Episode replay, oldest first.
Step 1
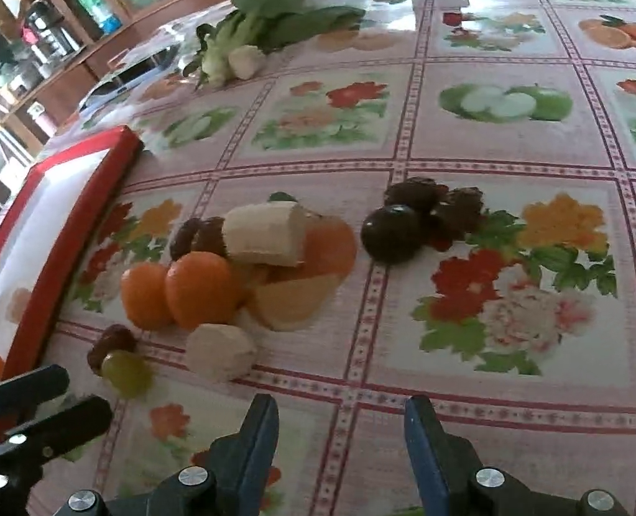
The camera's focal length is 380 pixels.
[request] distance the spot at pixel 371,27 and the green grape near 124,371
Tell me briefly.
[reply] About 34.4 cm, straight-line.
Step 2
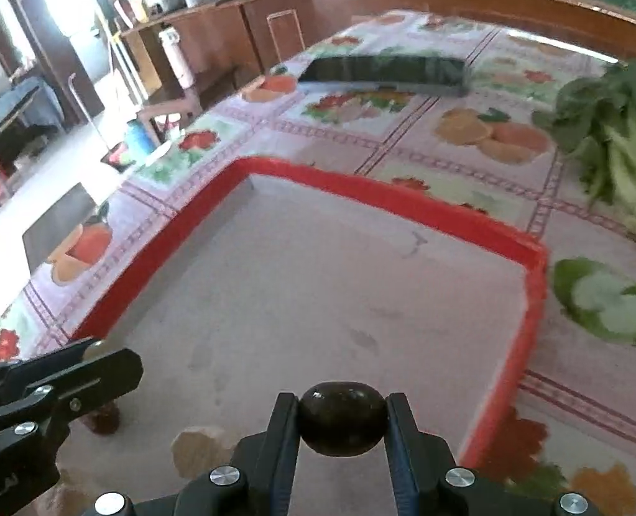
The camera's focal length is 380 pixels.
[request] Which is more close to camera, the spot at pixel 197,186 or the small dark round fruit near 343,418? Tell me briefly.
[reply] Looks like the small dark round fruit near 343,418.
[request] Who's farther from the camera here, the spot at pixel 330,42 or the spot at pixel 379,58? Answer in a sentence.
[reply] The farther one is the spot at pixel 330,42.
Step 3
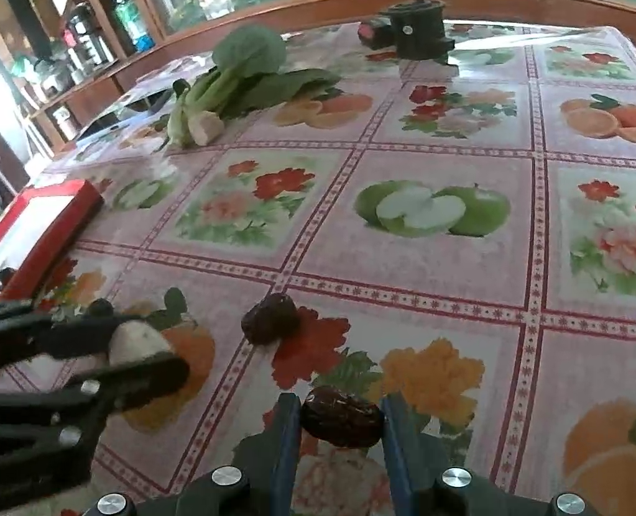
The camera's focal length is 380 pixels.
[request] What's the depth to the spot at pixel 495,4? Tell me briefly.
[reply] Roughly 82.6 cm.
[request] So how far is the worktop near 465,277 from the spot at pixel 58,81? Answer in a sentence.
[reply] I'd say 202.4 cm.
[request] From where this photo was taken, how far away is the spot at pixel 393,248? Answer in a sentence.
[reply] The camera is 18.9 cm from the spot at pixel 393,248.
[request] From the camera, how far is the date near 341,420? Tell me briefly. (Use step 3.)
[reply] 10.9 cm from the camera.
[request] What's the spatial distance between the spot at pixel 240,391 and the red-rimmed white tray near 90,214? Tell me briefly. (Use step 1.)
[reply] approx 20.1 cm
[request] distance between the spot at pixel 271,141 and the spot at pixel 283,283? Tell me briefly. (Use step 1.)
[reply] Straight line: 11.3 cm.
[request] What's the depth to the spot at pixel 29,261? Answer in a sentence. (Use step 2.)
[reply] I'd say 81.2 cm.
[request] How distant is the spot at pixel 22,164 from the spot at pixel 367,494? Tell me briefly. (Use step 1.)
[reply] Roughly 255.8 cm in a straight line.
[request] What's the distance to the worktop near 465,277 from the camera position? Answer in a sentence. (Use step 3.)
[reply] The depth is 16.3 cm.
